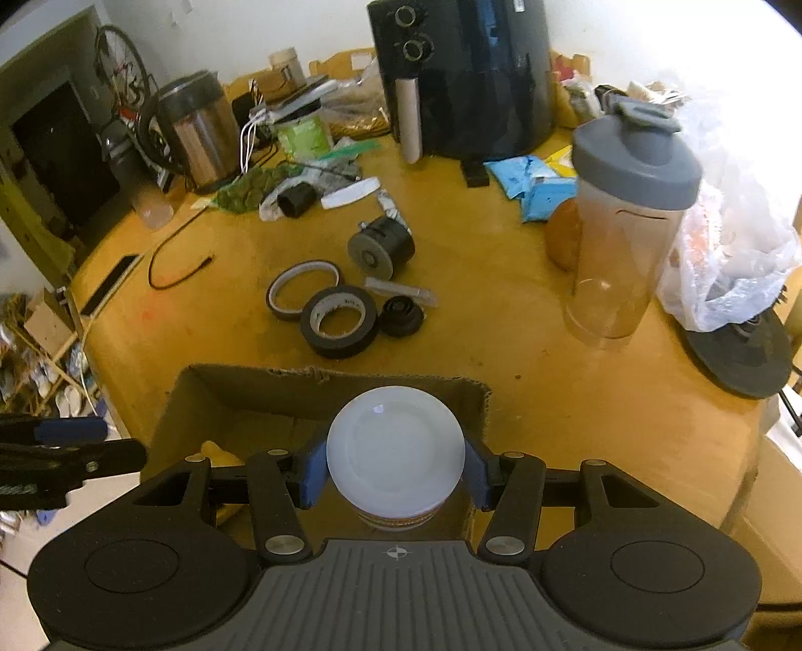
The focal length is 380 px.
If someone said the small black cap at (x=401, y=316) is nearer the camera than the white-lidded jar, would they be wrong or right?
wrong

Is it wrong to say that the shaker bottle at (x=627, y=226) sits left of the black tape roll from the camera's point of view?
yes

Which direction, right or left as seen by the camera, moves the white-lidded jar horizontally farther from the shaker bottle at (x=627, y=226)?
left

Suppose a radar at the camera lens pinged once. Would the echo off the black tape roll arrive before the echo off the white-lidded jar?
no

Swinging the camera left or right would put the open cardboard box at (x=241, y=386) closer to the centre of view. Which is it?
left

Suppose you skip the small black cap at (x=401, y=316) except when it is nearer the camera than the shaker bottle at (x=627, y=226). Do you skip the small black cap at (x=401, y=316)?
yes

